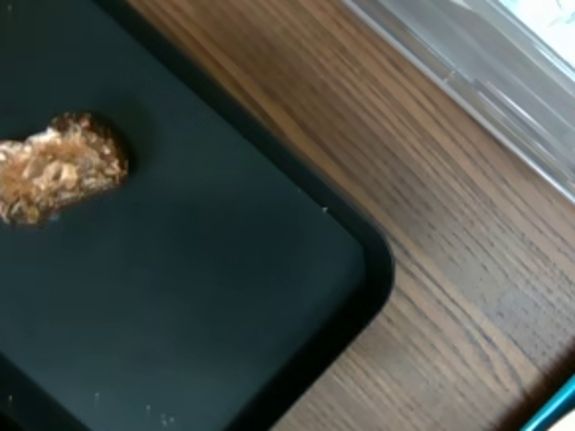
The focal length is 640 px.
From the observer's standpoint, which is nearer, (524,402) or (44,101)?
(524,402)

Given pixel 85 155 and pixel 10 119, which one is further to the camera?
pixel 10 119

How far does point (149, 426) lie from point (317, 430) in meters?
0.08

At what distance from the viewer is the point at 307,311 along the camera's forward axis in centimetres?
29.9

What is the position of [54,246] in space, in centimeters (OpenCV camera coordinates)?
(-10.6, 1.5, 30.9)

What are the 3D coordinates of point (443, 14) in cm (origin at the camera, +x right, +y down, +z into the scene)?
(6.1, -7.8, 24.7)

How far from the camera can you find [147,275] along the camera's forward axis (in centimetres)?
30.5

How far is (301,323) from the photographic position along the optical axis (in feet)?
0.98

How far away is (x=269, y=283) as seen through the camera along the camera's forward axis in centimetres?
30.0

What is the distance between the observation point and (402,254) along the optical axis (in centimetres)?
29.6

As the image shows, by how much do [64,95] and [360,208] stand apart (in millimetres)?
145

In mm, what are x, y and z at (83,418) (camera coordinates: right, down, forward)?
(-93, 94, 307)

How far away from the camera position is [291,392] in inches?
11.64

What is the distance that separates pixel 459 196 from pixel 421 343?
71mm

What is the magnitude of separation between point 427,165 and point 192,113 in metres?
0.11

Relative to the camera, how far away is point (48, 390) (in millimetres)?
309

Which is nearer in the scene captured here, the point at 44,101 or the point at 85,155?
the point at 85,155

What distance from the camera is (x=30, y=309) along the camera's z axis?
0.31 m

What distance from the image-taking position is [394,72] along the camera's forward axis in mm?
297

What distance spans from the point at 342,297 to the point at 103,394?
4.71 inches

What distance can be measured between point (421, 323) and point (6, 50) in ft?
0.75
